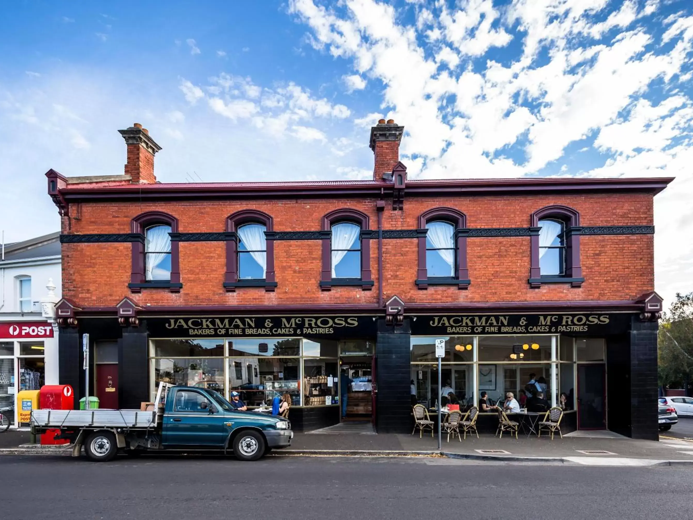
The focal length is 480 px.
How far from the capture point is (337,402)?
15537mm

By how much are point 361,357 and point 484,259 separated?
4.99m

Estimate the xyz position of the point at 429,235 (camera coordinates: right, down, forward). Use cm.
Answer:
(253, -73, 1475)

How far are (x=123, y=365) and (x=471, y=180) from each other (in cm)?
1176

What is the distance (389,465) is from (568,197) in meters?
9.49

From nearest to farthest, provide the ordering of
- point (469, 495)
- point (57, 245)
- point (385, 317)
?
1. point (469, 495)
2. point (385, 317)
3. point (57, 245)

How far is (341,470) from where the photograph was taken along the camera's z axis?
966 cm

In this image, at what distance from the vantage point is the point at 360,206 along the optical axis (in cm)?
1470

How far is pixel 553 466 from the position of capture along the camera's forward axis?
1036 cm

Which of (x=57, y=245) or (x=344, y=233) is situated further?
(x=57, y=245)

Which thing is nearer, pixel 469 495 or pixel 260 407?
pixel 469 495

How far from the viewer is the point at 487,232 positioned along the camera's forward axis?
14.6 m

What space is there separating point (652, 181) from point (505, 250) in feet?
15.0

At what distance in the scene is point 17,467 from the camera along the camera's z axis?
9868mm

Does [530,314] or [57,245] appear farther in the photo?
[57,245]

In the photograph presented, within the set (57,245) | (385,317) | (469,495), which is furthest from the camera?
(57,245)

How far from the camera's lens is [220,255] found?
1462 centimetres

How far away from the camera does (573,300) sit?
1435cm

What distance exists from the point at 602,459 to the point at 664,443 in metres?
4.12

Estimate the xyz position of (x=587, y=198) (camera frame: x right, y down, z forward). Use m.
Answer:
(7.16, -1.82, 14.52)

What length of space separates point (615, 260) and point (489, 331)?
4.21 meters

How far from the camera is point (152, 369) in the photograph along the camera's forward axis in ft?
47.5

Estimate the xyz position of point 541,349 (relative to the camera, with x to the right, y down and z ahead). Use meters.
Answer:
(5.91, 2.72, 14.77)
